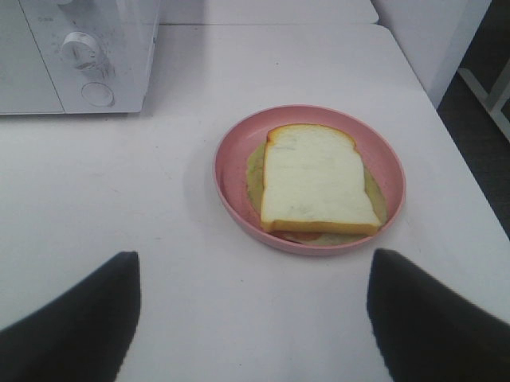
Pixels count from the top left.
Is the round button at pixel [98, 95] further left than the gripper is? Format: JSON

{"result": true}

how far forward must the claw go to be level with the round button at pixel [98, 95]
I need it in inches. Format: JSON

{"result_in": 15.2}

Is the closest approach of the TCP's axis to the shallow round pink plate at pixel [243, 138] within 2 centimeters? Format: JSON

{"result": false}

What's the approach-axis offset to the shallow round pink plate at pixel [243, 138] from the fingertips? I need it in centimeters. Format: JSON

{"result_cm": 36.8}

